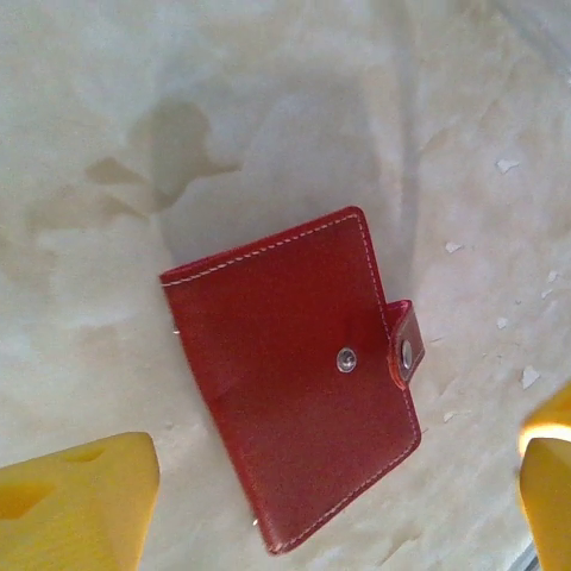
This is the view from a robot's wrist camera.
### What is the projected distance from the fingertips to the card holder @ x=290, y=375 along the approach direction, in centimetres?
6.0 cm.

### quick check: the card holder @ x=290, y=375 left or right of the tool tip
Left.

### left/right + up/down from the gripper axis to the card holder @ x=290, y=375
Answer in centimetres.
Left by 1.6 cm and down by 2.3 cm.

